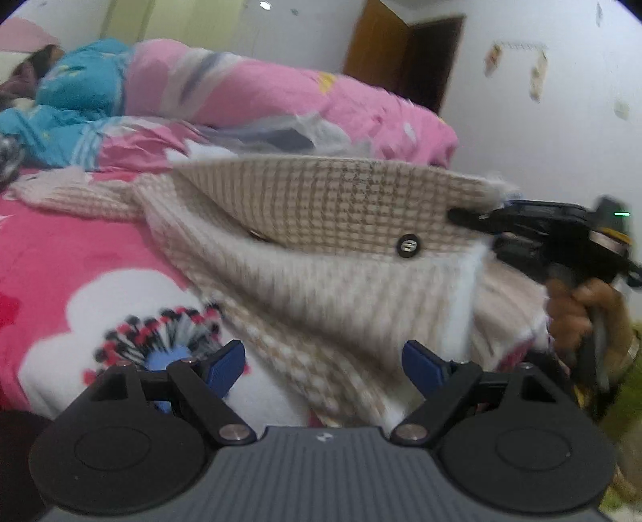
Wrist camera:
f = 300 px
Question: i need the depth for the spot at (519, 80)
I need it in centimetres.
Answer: About 132.1 centimetres from the camera.

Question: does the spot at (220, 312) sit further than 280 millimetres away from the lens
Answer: No

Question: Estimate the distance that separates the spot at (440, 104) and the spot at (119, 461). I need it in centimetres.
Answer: Approximately 269.2 centimetres.

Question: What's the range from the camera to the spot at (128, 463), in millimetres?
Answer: Its depth is about 42 millimetres.

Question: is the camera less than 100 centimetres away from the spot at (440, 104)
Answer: No

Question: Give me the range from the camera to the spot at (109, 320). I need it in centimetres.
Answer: 18.7 centimetres, roughly.

